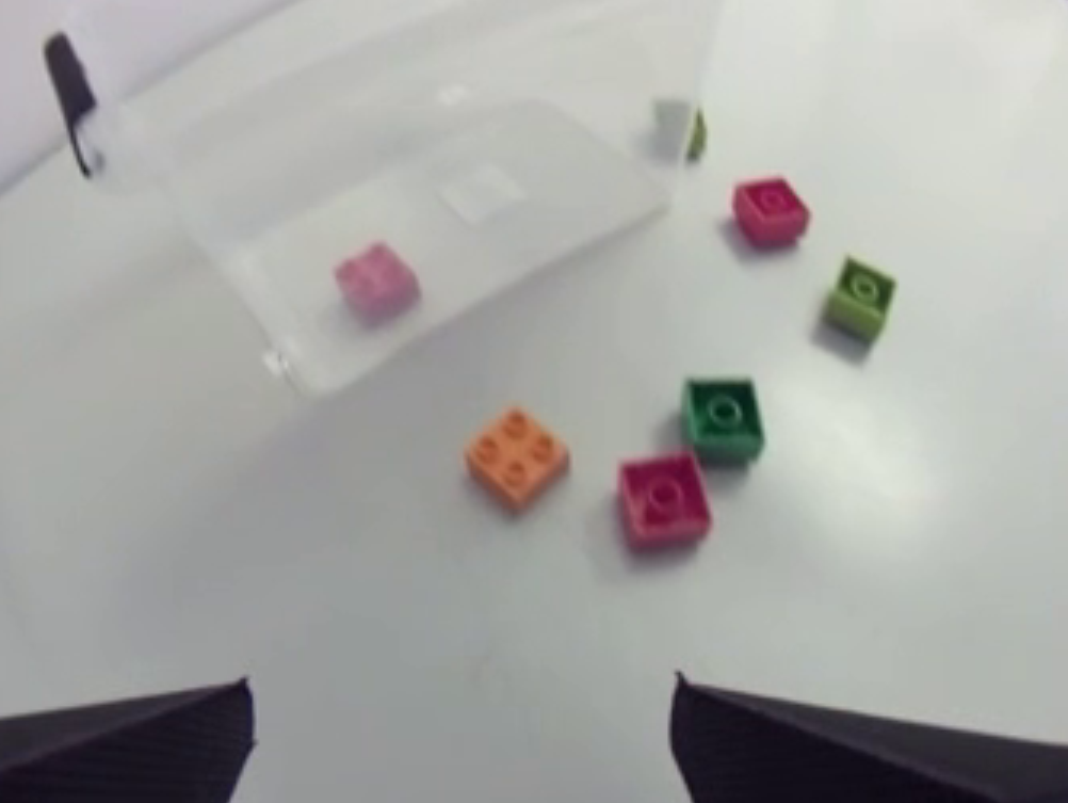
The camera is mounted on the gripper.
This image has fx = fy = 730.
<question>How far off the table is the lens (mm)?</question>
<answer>281 millimeters.</answer>
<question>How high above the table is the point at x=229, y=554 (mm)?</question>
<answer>0 millimeters.</answer>
